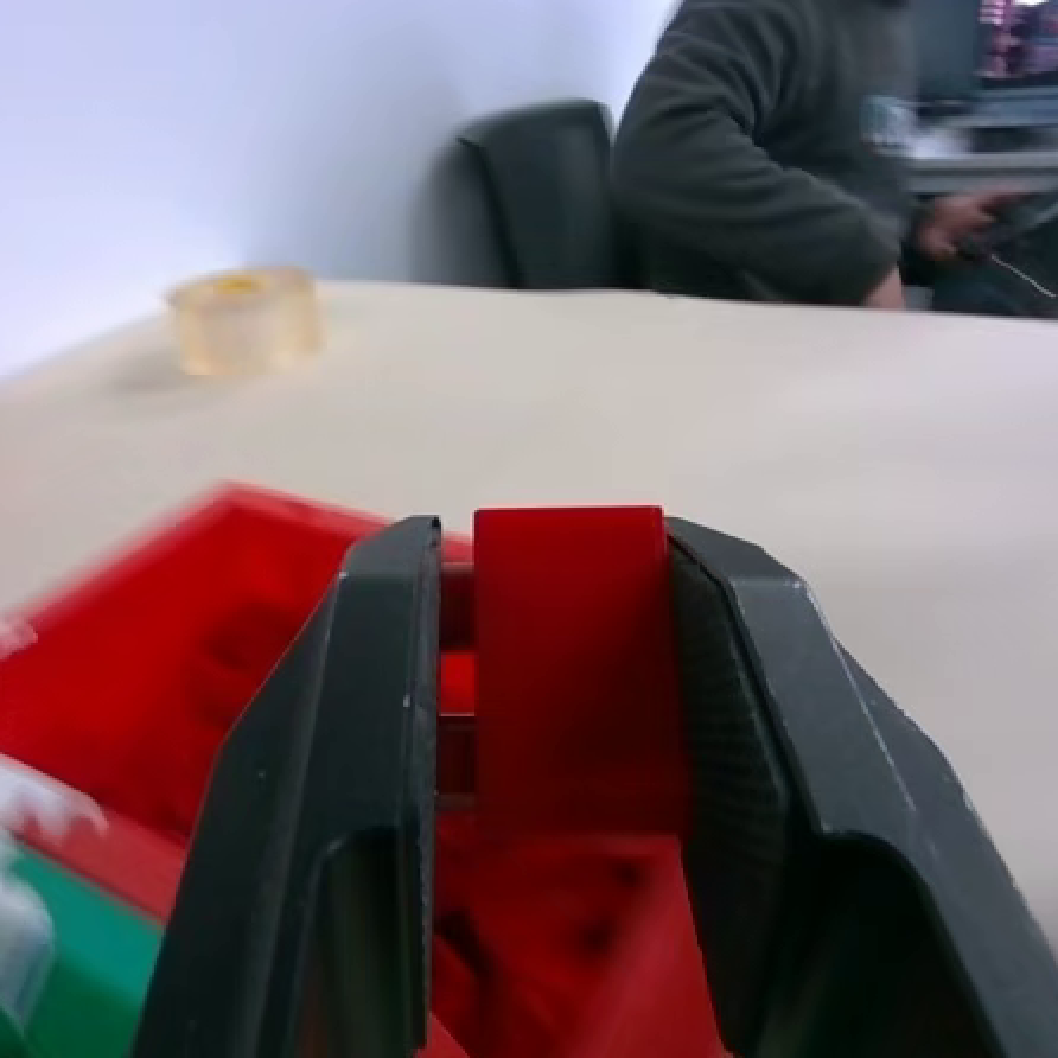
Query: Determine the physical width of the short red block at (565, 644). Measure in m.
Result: 0.018 m
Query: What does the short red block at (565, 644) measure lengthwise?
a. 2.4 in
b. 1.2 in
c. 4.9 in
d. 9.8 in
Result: b
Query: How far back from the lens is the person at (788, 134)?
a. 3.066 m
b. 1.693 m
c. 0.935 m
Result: c
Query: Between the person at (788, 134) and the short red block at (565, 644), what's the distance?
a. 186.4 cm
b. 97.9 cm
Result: b
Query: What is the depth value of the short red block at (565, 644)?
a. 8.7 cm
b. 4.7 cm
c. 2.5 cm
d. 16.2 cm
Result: a
